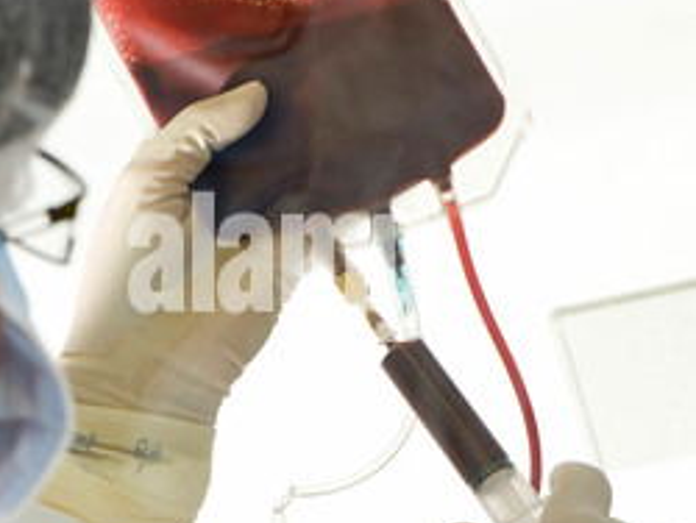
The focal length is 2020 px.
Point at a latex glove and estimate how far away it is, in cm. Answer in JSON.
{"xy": [168, 343], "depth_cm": 100.4}
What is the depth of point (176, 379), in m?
1.003
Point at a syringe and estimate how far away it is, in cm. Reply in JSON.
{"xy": [449, 421], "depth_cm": 98.4}
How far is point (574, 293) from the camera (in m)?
0.981
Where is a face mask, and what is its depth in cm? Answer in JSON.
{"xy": [9, 421], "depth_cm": 86.0}
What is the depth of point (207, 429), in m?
1.002
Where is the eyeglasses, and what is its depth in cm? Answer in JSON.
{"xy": [45, 212], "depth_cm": 88.8}
